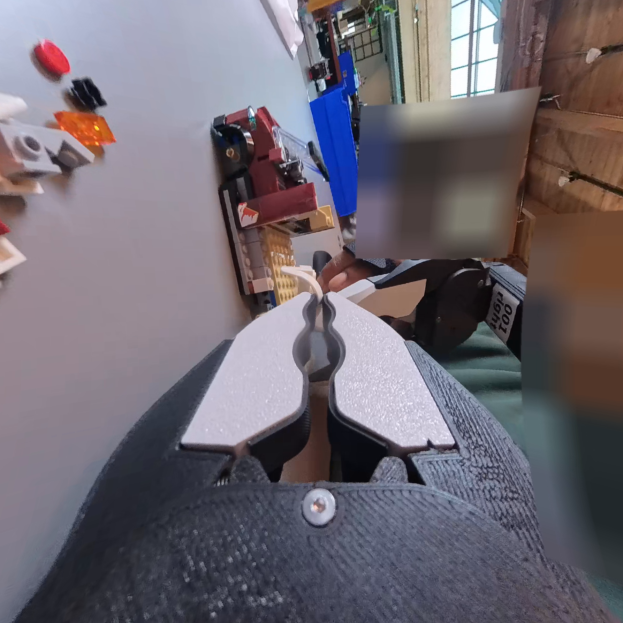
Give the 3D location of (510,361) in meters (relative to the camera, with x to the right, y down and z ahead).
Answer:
(0.247, 0.062, 0.336)

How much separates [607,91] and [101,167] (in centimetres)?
491.4

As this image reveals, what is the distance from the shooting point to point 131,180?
0.372ft

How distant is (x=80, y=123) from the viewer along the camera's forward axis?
93 millimetres

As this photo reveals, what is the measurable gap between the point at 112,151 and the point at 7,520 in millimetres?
115

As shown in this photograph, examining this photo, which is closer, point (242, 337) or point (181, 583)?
point (181, 583)

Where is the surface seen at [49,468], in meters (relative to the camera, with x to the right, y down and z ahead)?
(-0.066, 0.040, 0.073)

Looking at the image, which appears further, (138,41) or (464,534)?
(138,41)

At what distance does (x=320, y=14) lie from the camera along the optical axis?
3.118 feet

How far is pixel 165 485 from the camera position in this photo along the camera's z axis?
57 mm

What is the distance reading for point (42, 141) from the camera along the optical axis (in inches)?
3.04

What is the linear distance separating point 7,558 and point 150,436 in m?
0.039

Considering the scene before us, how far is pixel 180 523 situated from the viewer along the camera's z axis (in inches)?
1.88

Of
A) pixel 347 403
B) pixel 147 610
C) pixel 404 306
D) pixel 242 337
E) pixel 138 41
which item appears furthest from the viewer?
pixel 404 306

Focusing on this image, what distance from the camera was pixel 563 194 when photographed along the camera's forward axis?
12.631 ft

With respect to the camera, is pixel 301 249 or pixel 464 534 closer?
pixel 464 534

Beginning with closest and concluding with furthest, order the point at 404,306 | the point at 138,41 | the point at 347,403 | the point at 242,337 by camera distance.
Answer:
1. the point at 347,403
2. the point at 242,337
3. the point at 138,41
4. the point at 404,306

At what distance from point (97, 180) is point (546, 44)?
606.8 centimetres

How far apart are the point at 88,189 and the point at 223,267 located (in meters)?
0.077

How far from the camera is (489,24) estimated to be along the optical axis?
4319mm

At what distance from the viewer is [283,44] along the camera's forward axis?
42.9 centimetres

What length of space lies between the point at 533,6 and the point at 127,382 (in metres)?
6.002

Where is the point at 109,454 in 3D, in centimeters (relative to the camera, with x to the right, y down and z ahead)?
(-6.1, 4.4, 8.8)
